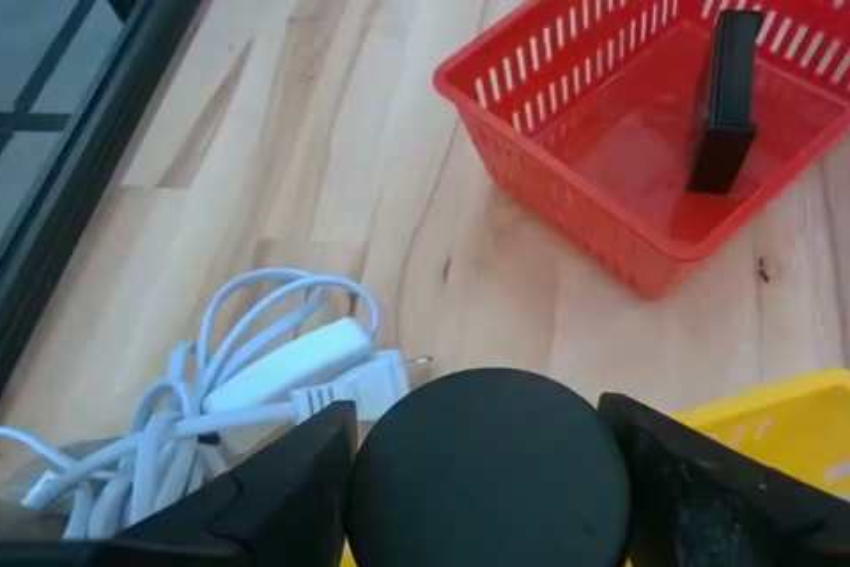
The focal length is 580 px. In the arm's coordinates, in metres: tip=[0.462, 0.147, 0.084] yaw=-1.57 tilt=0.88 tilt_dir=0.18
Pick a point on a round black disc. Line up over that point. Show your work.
Round black disc: pixel (489, 497)
Where the gripper would land: (483, 424)
Error right in the picture ≈ 0.002 m
Error up in the picture ≈ -0.017 m
Picture right, in the arm's axes = (cos(yaw), sin(yaw)) = (cos(-1.57), sin(-1.57)) = (0.001, -1.000)
Picture up, in the arm's axes = (-sin(yaw), cos(yaw)) = (1.000, 0.001)
Move = error right · picture right + error up · picture up = 0.002 · (0.001, -1.000) + (-0.017) · (1.000, 0.001) = (-0.017, -0.002) m
New position = tip + move = (0.462, 0.147) + (-0.017, -0.002) = (0.445, 0.145) m
Length of the move = √((-0.017)² + (-0.002)²) = 0.017 m
Lined up before moving (within 0.02 m)? 0.017 < 0.02, so yes
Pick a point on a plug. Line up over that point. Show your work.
Plug: pixel (372, 381)
Where the gripper would land: (483, 424)
Error right in the picture ≈ -0.042 m
Error up in the picture ≈ 0.039 m
Picture right, in the arm's axes = (cos(yaw), sin(yaw)) = (cos(-1.57), sin(-1.57)) = (0.001, -1.000)
Picture up, in the arm's axes = (-sin(yaw), cos(yaw)) = (1.000, 0.001)
Move = error right · picture right + error up · picture up = -0.042 · (0.001, -1.000) + 0.039 · (1.000, 0.001) = (0.039, 0.042) m
New position = tip + move = (0.462, 0.147) + (0.039, 0.042) = (0.501, 0.189) m
Length of the move = √(0.039² + 0.042²) = 0.057 m
Lined up before moving (within 0.02 m)? 0.057 ≥ 0.02, so no
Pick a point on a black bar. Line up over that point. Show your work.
Black bar: pixel (728, 96)
Where the gripper would land: (483, 424)
Error right in the picture ≈ 0.086 m
Error up in the picture ≈ 0.131 m
Picture right, in the arm's axes = (cos(yaw), sin(yaw)) = (cos(-1.57), sin(-1.57)) = (0.001, -1.000)
Picture up, in the arm's axes = (-sin(yaw), cos(yaw)) = (1.000, 0.001)
Move = error right · picture right + error up · picture up = 0.086 · (0.001, -1.000) + 0.131 · (1.000, 0.001) = (0.131, -0.086) m
New position = tip + move = (0.462, 0.147) + (0.131, -0.086) = (0.593, 0.061) m
Length of the move = √(0.131² + (-0.086)²) = 0.157 m
Lined up before moving (within 0.02 m)? 0.157 ≥ 0.02, so no
